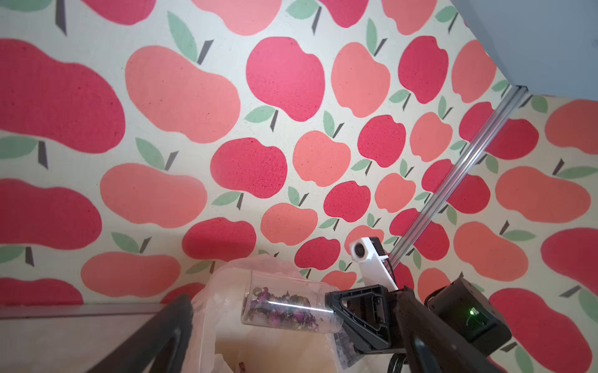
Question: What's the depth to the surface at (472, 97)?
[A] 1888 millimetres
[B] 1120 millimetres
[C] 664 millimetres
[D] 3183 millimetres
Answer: [C]

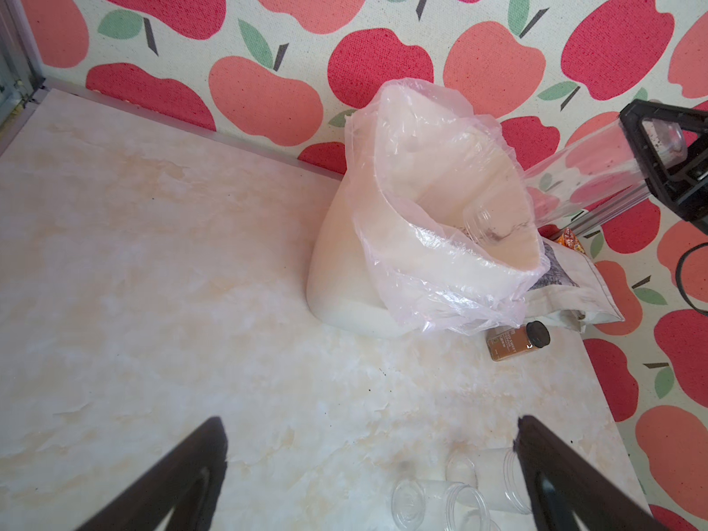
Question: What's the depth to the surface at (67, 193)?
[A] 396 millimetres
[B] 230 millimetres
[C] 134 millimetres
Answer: [A]

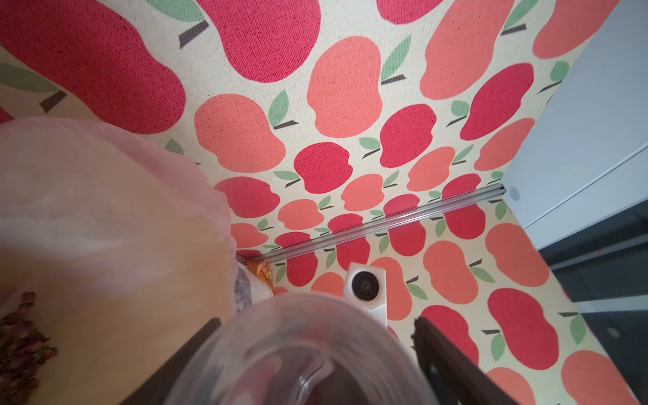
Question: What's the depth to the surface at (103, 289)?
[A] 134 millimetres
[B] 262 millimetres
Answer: [B]

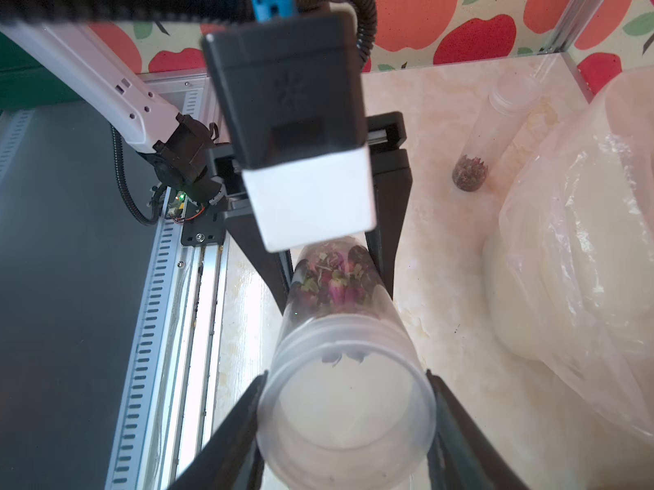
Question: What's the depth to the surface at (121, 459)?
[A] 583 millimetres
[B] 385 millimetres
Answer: [B]

